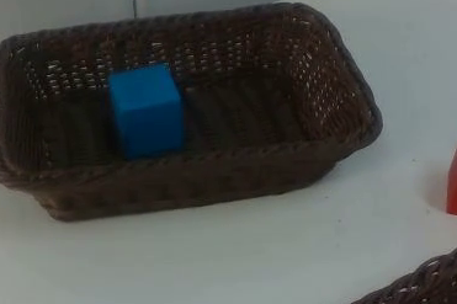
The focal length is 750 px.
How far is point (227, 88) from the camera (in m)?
0.684
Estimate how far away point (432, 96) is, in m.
0.683
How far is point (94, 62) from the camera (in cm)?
66.6
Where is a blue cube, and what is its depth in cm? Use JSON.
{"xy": [144, 94], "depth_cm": 59.3}
